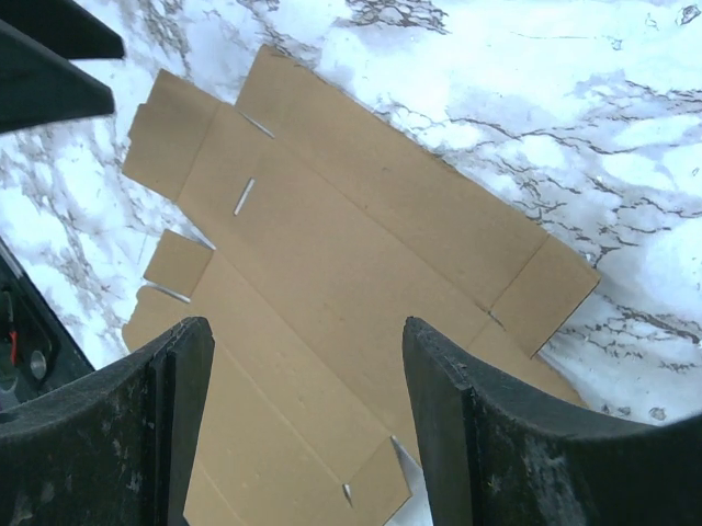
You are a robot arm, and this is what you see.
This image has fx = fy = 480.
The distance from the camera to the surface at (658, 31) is 8.1 inches.
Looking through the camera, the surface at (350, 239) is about 11.2 inches away.
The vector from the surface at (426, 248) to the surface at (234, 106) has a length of 6.9 inches.
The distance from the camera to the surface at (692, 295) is 8.0 inches.
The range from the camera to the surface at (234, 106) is 13.0 inches.
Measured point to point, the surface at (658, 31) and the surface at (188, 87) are 11.0 inches apart.
